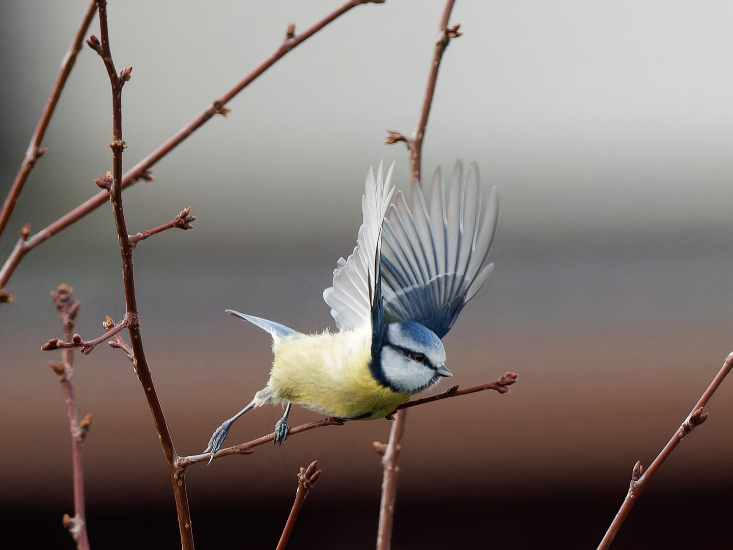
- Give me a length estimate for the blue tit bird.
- 122 mm.
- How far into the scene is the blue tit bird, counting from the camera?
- 386 mm.
